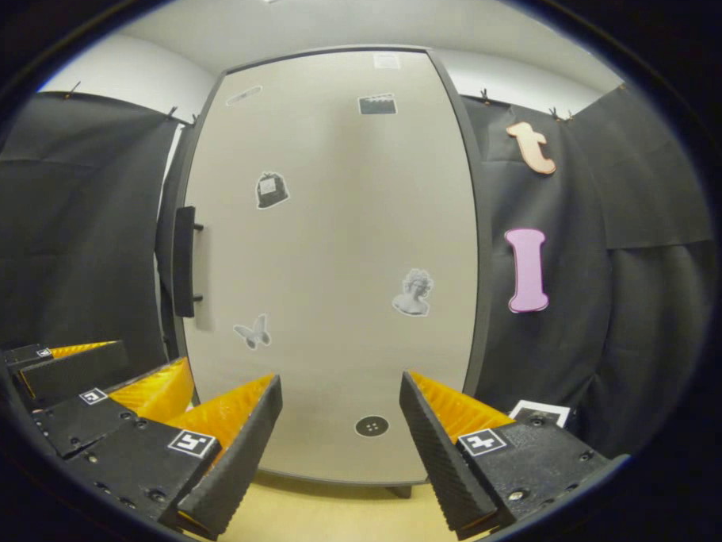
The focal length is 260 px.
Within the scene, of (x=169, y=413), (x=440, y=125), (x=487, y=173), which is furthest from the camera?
(x=487, y=173)

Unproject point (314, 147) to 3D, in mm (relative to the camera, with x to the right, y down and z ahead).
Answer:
(-50, -161, 256)

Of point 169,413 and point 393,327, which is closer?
point 169,413

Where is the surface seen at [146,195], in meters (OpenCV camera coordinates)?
(-1.011, -0.430, 0.840)

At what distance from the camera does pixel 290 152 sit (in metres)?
0.26

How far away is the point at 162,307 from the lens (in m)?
0.94

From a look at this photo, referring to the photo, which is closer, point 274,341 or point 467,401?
point 467,401

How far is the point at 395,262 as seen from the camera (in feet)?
0.81

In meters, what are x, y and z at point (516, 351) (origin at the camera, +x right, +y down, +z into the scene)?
(0.618, 0.343, 0.816)

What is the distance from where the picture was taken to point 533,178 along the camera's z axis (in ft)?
2.69

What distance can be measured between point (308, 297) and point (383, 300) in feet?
0.25

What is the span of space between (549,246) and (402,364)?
3.073 feet

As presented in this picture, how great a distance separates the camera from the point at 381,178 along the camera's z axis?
9.75 inches

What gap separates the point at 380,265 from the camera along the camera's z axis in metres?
0.25

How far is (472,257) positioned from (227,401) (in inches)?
9.54

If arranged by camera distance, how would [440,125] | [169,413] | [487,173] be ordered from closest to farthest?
[169,413]
[440,125]
[487,173]

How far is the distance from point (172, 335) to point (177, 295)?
1.06 meters

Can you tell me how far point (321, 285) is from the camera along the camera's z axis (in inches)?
10.07

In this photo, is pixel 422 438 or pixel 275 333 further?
pixel 275 333

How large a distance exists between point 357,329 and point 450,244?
0.442ft

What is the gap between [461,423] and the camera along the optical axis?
89 millimetres

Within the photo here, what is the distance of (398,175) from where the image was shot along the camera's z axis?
0.25 m

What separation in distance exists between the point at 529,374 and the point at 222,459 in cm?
113.2
